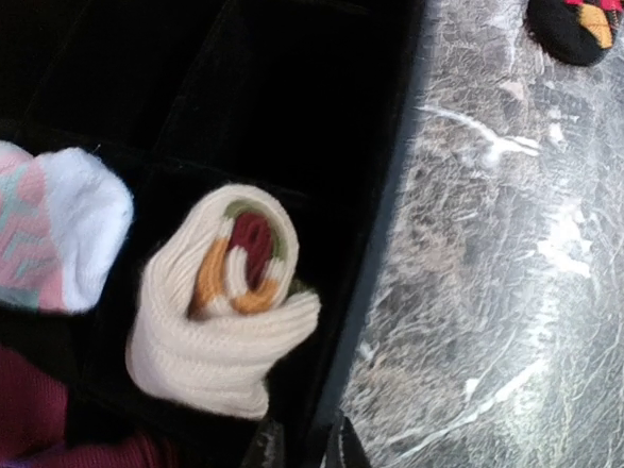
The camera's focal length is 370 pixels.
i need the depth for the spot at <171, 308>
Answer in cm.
Approximately 7.2 cm.
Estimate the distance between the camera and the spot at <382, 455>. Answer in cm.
The spot at <382, 455> sits about 14.9 cm away.
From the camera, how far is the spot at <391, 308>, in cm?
Close to 16.0 cm.
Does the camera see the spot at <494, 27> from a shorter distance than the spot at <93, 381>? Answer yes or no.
No
